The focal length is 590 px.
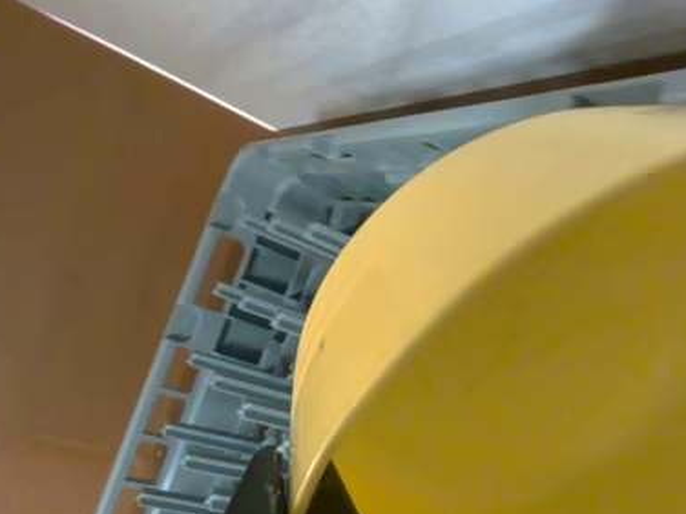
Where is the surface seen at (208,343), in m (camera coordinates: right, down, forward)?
(-0.111, 0.072, 0.481)

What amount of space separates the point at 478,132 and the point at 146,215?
0.48 m

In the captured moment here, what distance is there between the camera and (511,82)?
1.283 ft

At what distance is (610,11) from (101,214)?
1.692 feet

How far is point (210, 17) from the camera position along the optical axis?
45.7cm

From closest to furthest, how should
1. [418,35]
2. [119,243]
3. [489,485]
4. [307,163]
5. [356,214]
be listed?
1. [489,485]
2. [418,35]
3. [307,163]
4. [356,214]
5. [119,243]

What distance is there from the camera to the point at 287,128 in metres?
0.69

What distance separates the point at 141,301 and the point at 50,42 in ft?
0.94

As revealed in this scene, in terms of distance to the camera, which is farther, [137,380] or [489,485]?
[137,380]

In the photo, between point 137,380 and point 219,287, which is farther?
point 137,380

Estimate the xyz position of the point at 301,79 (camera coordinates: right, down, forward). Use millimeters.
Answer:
(-36, -154, 515)

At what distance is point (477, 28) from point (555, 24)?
0.04 m

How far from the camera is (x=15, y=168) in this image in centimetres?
57.8

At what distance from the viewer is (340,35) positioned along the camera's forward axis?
0.41 meters

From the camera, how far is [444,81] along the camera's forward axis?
1.385 ft

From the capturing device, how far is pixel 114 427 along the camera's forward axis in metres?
0.64

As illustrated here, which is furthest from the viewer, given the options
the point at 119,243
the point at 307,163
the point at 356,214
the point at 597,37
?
the point at 119,243

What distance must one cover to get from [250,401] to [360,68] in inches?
10.82

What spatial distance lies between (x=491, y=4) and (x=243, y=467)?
0.38 m

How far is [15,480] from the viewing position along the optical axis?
596mm

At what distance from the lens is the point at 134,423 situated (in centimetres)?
45.9

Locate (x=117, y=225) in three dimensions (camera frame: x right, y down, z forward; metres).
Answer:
(-0.247, -0.035, 0.633)

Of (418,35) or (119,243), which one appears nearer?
(418,35)
